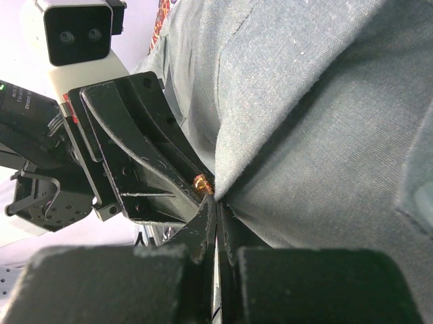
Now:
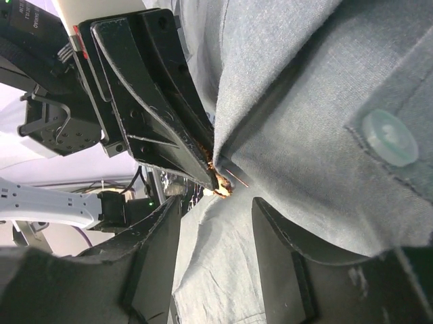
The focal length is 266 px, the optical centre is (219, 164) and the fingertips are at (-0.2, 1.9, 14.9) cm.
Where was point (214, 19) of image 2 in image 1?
[207, 83]
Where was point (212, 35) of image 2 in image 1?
[207, 97]
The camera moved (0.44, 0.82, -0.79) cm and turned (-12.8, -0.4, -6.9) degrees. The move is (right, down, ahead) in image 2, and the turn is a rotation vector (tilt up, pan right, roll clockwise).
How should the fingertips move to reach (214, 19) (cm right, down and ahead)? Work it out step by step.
Same point in image 1: (207, 83)
Lens distortion: small
Without the rotation = (207, 83) rotated by (12.8, 0.4, 6.9) degrees = (222, 11)
Disparity in x = 222 - 214 = 8 px, too small to triangulate
Estimated depth ≈ 18.7 cm
Right of the camera = (x - centre x) * depth / focal length = (214 - 219) * 18.7 / 266 = -0.4 cm
Down from the camera = (y - centre y) * depth / focal length = (19 - 164) * 18.7 / 266 = -10.2 cm
From the fingertips = (right, down, depth) - fingertips = (-0.4, -10.2, 18.7) - (-0.2, 1.9, 14.9) = (-0.2, -12.1, 3.8) cm
Would the fingertips close on that exact spot? no
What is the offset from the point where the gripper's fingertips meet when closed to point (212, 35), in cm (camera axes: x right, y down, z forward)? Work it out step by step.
Same point in image 1: (207, 97)
Lens distortion: small
Without the rotation = (207, 97) rotated by (12.8, 0.4, 6.9) degrees = (221, 28)
Disparity in x = 221 - 212 = 9 px, too small to triangulate
Estimated depth ≈ 19.4 cm
Right of the camera ≈ -0.5 cm
Down from the camera ≈ -9.6 cm
From the fingertips = (right, down, depth) - fingertips = (-0.5, -9.6, 19.4) - (-0.2, 1.9, 14.9) = (-0.3, -11.5, 4.5) cm
Would the fingertips close on that exact spot? no
